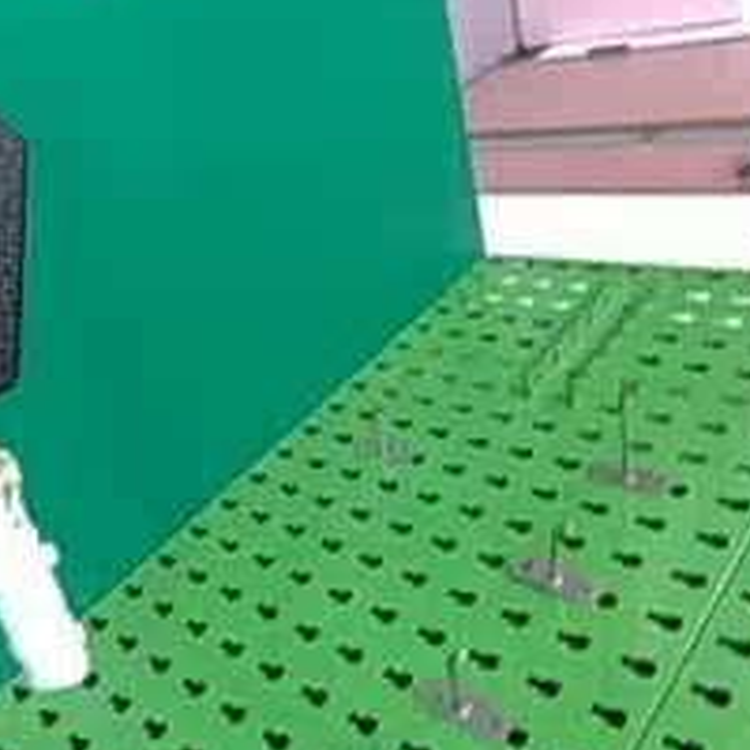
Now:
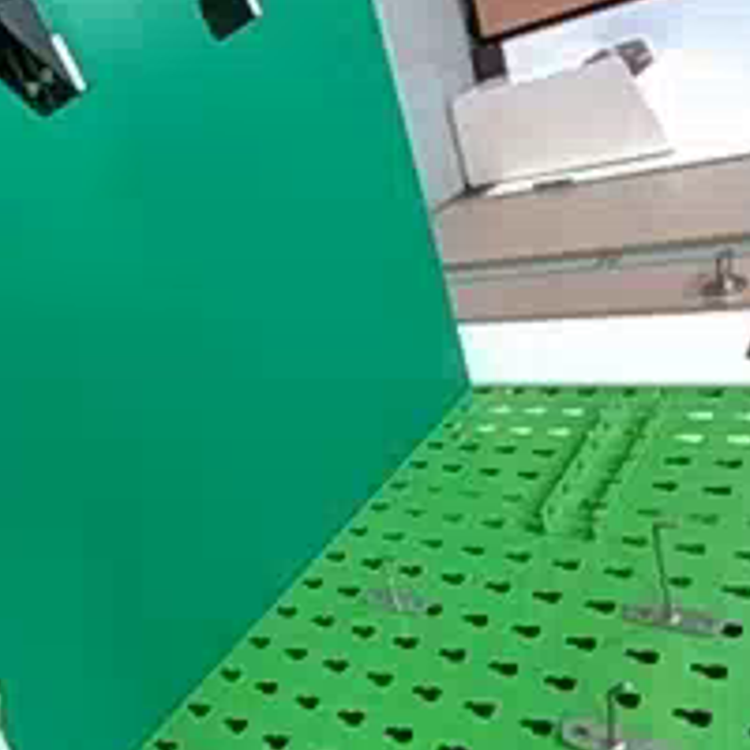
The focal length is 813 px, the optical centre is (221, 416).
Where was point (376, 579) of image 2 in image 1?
[369, 429]
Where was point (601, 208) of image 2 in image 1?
[654, 78]
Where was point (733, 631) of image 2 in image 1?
[679, 491]
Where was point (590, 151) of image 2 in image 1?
[652, 15]
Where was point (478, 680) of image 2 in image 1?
[446, 520]
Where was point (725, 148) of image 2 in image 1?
out of view
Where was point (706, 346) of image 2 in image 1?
[727, 231]
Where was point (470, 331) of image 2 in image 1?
[489, 203]
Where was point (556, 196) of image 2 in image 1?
[609, 63]
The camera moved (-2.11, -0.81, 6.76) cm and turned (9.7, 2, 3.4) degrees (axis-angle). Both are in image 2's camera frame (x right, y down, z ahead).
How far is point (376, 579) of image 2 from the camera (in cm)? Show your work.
In image 1: (369, 429)
Lens distortion: small
With the camera's turn undone = (369, 429) rotated by (-9.7, -2, -3.4) degrees = (347, 560)
Parallax in x = 347 - 376 = -29 px
Pixels from centre = 347 - 221 = 126 px
Depth = (focal length × move right - pixels from centre × move ahead) / parallax = (813 × (-2.11) - 126 × 6.76) / (-29) = (-1715.43 - 851.76) / (-29) = -2567.19 / (-29) = 88.5 cm
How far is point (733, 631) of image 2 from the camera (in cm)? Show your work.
In image 1: (679, 491)
Lens distortion: small
With the camera's turn undone = (679, 491) rotated by (-9.7, -2, -3.4) degrees = (662, 603)
Parallax in x = 662 - 733 = -71 px
Pixels from centre = 662 - 221 = 441 px
Depth = (focal length × move right - pixels from centre × move ahead) / parallax = (813 × (-2.11) - 441 × 6.76) / (-71) = (-1715.43 - 2981.16) / (-71) = -4696.59 / (-71) = 66.1 cm
